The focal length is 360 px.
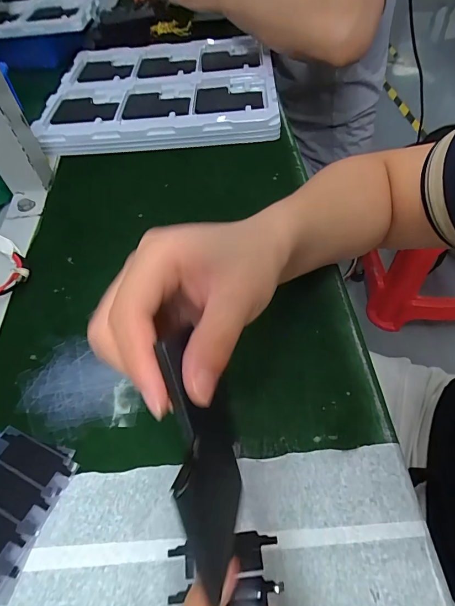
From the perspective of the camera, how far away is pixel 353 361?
27.2 cm

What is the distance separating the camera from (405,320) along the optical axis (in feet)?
3.470

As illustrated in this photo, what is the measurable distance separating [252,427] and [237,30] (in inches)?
23.15

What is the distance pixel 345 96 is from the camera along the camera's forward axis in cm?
66.7

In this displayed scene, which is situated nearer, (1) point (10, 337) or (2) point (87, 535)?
(2) point (87, 535)

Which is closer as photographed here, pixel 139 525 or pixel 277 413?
pixel 139 525

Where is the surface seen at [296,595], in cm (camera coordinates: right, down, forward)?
(3.6, 15.5, 19.3)

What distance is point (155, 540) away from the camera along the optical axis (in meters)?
0.214

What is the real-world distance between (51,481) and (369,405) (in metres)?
0.216

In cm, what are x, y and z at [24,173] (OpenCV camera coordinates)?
(-22.2, -14.1, 39.8)

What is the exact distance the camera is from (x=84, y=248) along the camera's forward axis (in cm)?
36.7

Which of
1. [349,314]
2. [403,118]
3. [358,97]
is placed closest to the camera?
[349,314]

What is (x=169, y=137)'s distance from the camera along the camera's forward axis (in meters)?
0.445

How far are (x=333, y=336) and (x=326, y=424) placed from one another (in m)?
0.070

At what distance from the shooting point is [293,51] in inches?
19.12

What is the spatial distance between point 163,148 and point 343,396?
366 mm

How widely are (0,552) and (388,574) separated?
0.220 metres

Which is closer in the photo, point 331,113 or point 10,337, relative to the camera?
point 10,337

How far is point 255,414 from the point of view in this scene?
0.253m

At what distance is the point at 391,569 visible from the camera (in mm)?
196

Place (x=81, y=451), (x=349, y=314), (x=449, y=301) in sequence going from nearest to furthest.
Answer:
(x=81, y=451) → (x=349, y=314) → (x=449, y=301)

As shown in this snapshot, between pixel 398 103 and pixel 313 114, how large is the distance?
1216 mm

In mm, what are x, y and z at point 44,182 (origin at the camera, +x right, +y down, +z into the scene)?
(-207, -137, 412)
